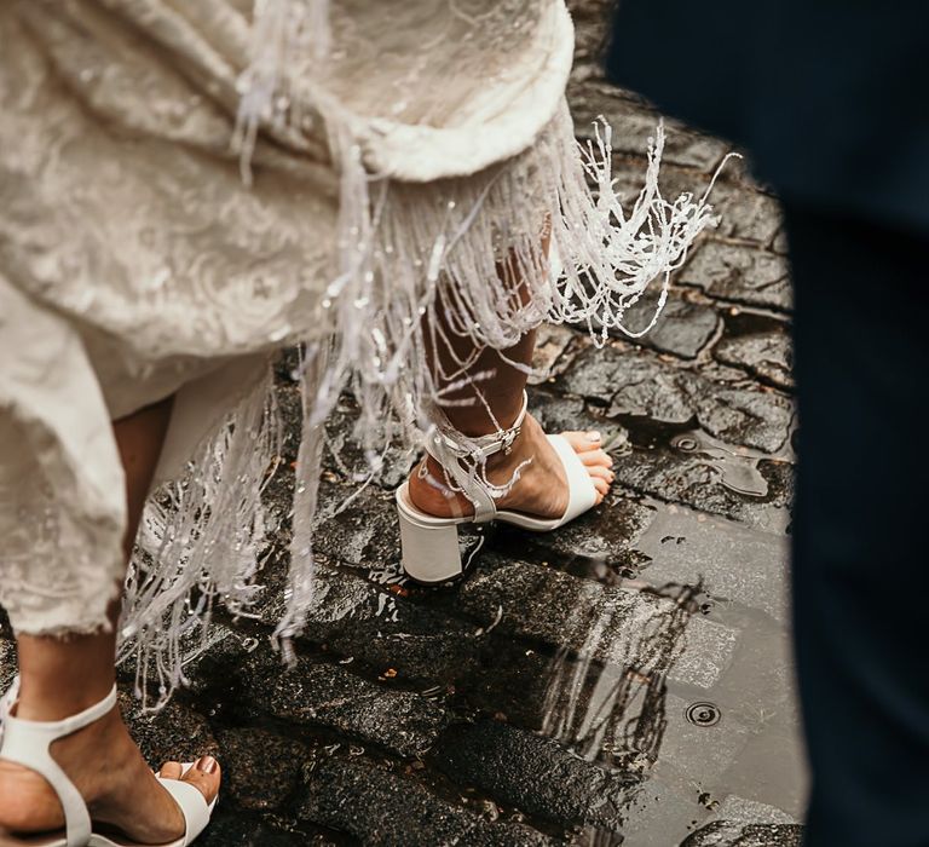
**Okay, and how long is the stone paving block at (397, 810)?
a: 0.22m
b: 0.12m
c: 0.79m
d: 0.42m**
a: 0.22m

**Checking: how far is the white block heel sandal at (443, 534) from my camera right now?
a: 4.30m
b: 9.41m
c: 1.97m**
c: 1.97m

**What distance separates the stone paving block at (397, 810) from the camera?
a: 0.94m
b: 6.01m
c: 3.24m
d: 1.75m**
d: 1.75m

